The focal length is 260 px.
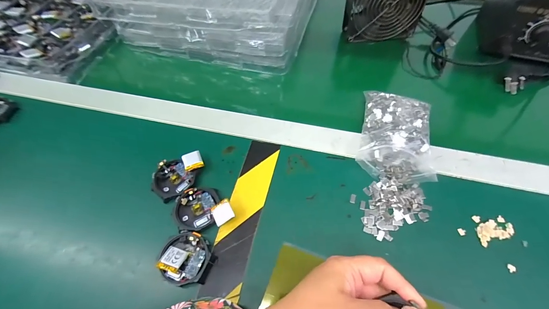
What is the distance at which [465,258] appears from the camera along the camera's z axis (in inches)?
10.33

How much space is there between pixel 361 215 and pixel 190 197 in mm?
194

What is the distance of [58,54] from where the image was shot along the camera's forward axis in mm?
443

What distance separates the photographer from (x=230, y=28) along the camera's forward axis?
39.1cm

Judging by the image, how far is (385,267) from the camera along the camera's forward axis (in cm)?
20.9

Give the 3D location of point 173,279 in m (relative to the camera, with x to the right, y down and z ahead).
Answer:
(-0.098, 0.121, 0.250)

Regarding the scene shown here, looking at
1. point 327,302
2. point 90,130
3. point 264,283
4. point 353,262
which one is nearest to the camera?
point 327,302

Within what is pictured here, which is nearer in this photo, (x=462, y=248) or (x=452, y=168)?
(x=462, y=248)

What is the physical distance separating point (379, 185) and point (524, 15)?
1.182ft

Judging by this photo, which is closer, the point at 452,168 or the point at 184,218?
the point at 184,218

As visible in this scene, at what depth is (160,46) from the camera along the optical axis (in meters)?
0.456

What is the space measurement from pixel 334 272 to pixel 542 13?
494 mm

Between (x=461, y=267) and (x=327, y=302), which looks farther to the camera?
(x=461, y=267)

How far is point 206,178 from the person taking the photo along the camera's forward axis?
1.021 feet

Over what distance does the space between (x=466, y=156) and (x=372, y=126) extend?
0.118 m

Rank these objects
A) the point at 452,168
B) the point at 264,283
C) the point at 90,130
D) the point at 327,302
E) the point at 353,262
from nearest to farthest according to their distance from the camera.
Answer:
the point at 327,302 → the point at 353,262 → the point at 264,283 → the point at 452,168 → the point at 90,130

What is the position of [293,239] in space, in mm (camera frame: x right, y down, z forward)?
(20, 90, 272)

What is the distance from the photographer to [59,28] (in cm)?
48.9

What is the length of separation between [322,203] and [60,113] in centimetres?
46.0

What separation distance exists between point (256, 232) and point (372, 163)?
0.527 feet

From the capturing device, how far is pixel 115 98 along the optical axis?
0.406 meters

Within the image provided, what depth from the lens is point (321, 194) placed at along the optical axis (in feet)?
0.979

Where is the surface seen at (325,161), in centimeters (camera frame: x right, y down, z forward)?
(6.3, 0.9, 32.3)
